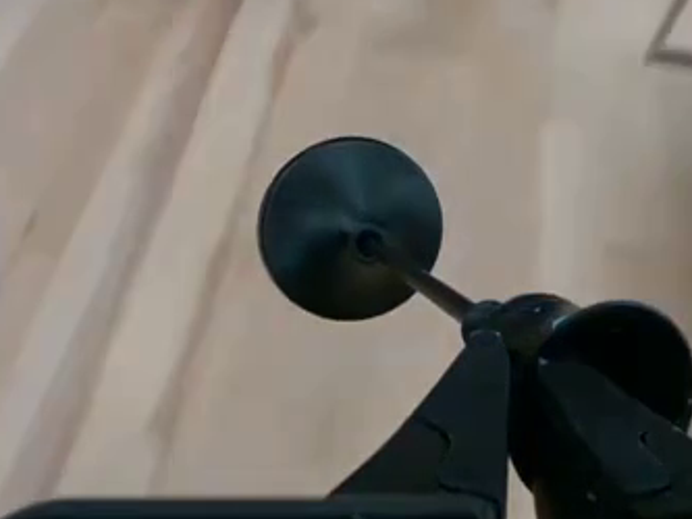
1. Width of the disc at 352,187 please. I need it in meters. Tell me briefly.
The real-world width of the disc at 352,187 is close to 0.050 m.
